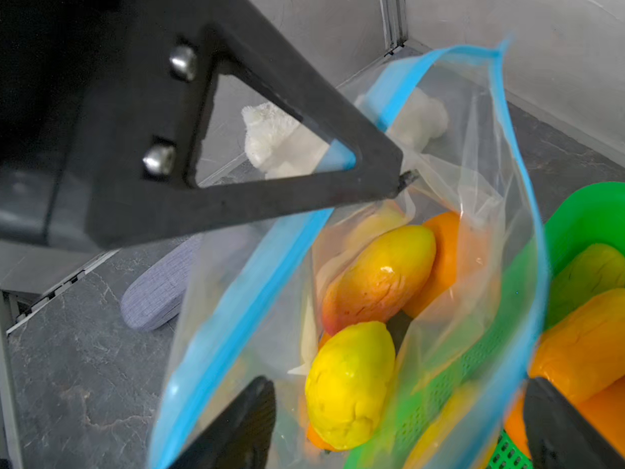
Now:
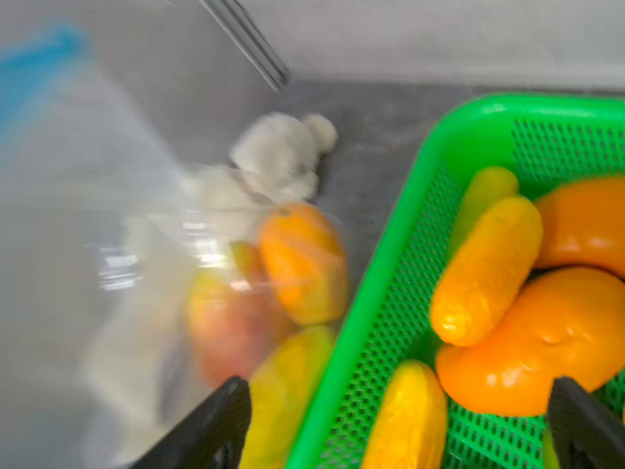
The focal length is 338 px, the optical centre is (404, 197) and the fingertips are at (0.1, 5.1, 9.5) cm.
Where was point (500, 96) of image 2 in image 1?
out of view
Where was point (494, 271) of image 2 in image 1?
[611, 354]
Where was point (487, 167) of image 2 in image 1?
[605, 245]
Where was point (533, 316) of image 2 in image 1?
out of view
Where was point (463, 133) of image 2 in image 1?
[604, 206]
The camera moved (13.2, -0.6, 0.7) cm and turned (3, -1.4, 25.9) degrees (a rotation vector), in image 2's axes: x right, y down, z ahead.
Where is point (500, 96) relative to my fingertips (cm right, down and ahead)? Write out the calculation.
In image 1: out of view, so can't triangulate
Estimated depth ≈ 29.2 cm
Right of the camera ≈ 8.3 cm
Down from the camera ≈ -8.2 cm
Offset = (right, down, depth) − fingertips = (8.3, -8.2, 29.2) − (0.1, 5.1, 9.5) = (8.2, -13.3, 19.7) cm
Is that point where the fingertips would close? no
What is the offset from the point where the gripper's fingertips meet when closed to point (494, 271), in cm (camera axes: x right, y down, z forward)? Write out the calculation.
In image 1: (611, 354)
Lens distortion: small
Corrected for the turn = (611, 354) rotated by (-3, 1.4, -25.9) degrees = (680, 265)
Parallax in x = 680 − 494 = 186 px
Pixels from centre = 680 − 404 = 276 px
Depth = (focal length × move right − pixels from centre × move ahead) ÷ parallax = (338 × 13.2 − 276 × 0.7) ÷ 186 = (4461.6 − 193.2) ÷ 186 = 4268.4 ÷ 186 = 22.9 cm
Right of the camera ≈ 6.1 cm
Down from the camera ≈ 4.7 cm
Offset = (right, down, depth) − fingertips = (6.1, 4.7, 22.9) − (0.1, 5.1, 9.5) = (6.0, -0.4, 13.4) cm
Is that point where the fingertips would close? no
